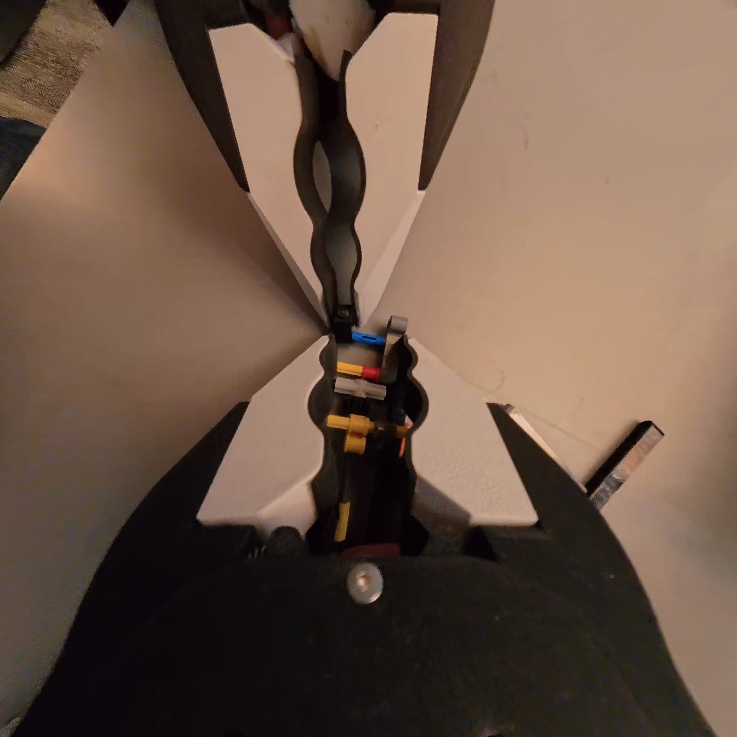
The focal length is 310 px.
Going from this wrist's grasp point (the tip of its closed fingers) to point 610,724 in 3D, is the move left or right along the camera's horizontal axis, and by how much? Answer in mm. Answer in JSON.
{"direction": "right", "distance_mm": 29}

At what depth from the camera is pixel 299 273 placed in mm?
131

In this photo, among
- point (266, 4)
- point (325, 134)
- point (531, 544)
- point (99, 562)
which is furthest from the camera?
point (325, 134)

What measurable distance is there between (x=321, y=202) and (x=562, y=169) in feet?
0.474

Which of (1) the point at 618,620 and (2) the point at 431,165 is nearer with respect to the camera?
(1) the point at 618,620

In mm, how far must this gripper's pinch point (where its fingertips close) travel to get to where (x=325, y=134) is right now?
116

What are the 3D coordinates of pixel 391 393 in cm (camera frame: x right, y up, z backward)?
(1.1, -1.2, -14.8)

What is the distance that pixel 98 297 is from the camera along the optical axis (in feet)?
0.496

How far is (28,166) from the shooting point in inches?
6.17

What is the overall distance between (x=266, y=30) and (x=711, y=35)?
279 mm

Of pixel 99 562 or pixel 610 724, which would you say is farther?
pixel 99 562

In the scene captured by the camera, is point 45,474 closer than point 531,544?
No

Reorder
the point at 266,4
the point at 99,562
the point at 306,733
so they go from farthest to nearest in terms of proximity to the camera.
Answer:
the point at 99,562 → the point at 266,4 → the point at 306,733

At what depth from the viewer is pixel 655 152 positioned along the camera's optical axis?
0.178 meters

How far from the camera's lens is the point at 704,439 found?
0.160 meters

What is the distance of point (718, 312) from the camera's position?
6.64 inches

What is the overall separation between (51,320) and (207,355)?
0.076m

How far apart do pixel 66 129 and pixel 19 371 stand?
12.6cm

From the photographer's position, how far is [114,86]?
0.539ft

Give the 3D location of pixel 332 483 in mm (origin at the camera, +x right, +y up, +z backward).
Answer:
(-9, -29, -77)

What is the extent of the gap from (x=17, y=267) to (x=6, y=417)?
0.072 m

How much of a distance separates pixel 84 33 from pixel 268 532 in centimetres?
160.1

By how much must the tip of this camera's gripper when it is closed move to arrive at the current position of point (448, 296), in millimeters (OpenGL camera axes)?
(41, 23, -10)

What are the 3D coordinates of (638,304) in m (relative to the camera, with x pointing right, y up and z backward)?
(0.146, 0.034, -0.167)

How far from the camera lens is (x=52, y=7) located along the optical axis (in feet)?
3.084

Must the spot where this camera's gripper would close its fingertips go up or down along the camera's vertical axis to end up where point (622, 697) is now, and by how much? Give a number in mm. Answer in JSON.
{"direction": "down", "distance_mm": 56}

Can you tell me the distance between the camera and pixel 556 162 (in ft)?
0.572
